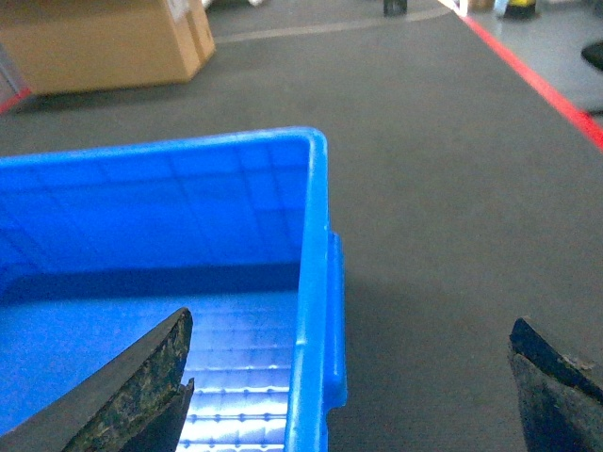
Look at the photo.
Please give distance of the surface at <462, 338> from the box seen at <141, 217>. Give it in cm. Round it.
35 centimetres
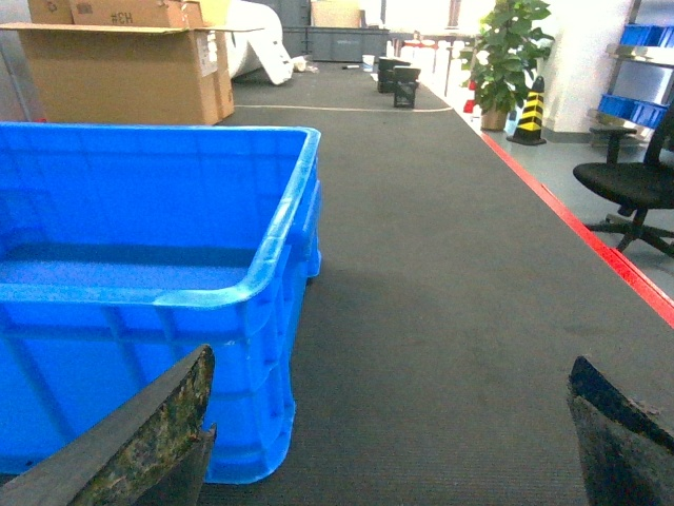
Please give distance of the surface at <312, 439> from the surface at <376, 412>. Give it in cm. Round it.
6 centimetres
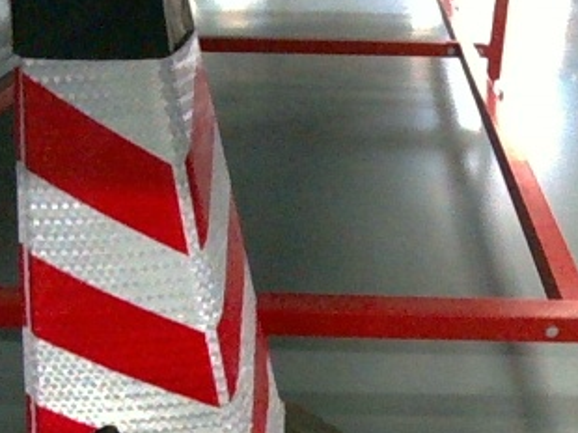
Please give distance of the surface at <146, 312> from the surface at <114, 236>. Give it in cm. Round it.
6 centimetres
